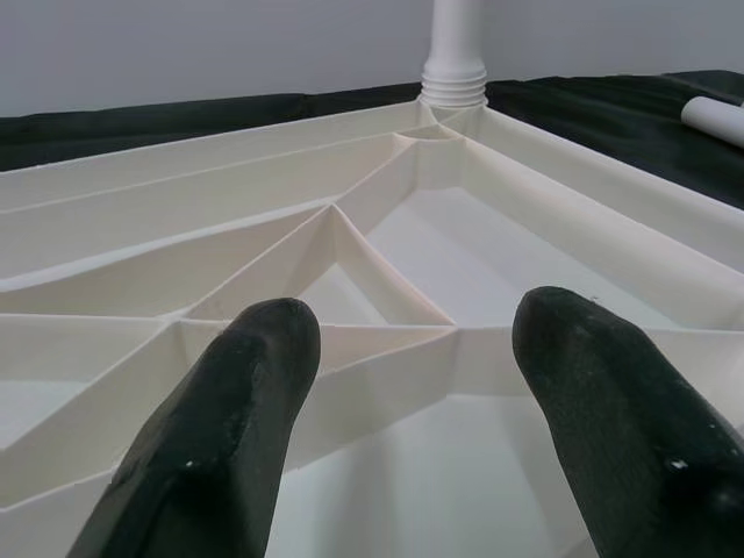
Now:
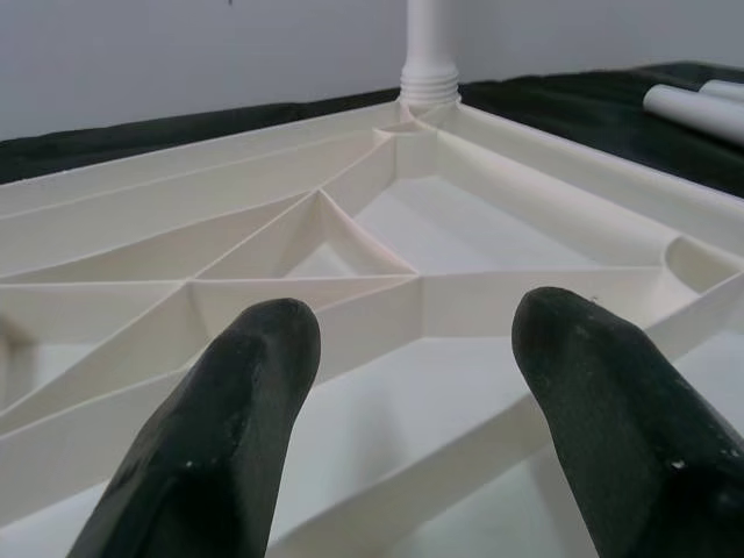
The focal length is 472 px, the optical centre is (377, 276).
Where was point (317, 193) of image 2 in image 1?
[330, 208]
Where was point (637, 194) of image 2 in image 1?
[695, 227]
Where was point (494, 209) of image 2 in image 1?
[526, 232]
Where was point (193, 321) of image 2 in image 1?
[180, 365]
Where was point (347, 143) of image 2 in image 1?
[363, 148]
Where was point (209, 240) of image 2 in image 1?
[204, 258]
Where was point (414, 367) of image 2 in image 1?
[443, 435]
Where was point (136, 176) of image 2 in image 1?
[124, 174]
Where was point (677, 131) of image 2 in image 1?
[721, 150]
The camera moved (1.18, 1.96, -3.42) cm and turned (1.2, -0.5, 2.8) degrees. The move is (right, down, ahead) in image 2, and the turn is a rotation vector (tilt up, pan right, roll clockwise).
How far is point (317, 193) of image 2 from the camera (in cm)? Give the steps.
Same point in image 1: (330, 208)
Lens distortion: small
With the camera's turn undone = (330, 208) rotated by (-1.2, 0.5, -2.8) degrees = (331, 220)
Disparity in y = 220 - 193 = 27 px
Pixels from centre = 220 - 276 = -56 px
Depth = (focal length * move down - pixels from centre * move ahead) / disparity = (472 * 1.96 - (-56) * (-3.42)) / 27 = (925.12 - 191.52) / 27 = 733.6 / 27 = 27.2 cm
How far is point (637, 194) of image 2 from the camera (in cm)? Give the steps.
Same point in image 1: (695, 227)
Lens distortion: small
With the camera's turn undone = (695, 227) rotated by (-1.2, 0.5, -2.8) degrees = (698, 221)
Disparity in x = 698 - 637 = 61 px
Pixels from centre = 698 - 377 = 321 px
Depth = (focal length * move right - pixels from centre * move ahead) / disparity = (472 * 1.18 - 321 * (-3.42)) / 61 = (556.96 - (-1097.82)) / 61 = 1654.78 / 61 = 27.1 cm
